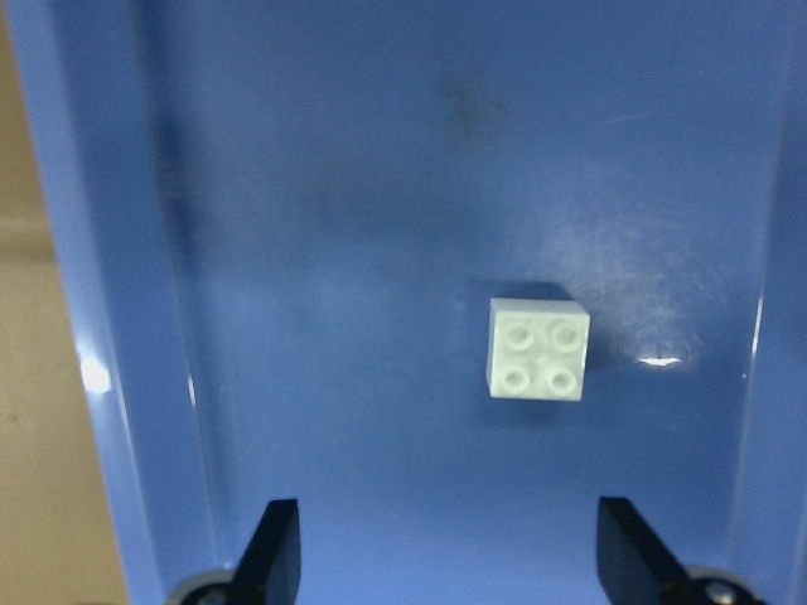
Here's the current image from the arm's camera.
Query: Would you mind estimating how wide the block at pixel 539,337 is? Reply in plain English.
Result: The block at pixel 539,337 measures 3.4 cm across.
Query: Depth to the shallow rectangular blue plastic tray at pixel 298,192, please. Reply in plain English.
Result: The camera is separated from the shallow rectangular blue plastic tray at pixel 298,192 by 21.7 cm.
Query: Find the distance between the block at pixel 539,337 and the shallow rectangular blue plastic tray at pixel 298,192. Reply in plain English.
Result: The straight-line distance between the block at pixel 539,337 and the shallow rectangular blue plastic tray at pixel 298,192 is 10.3 cm.
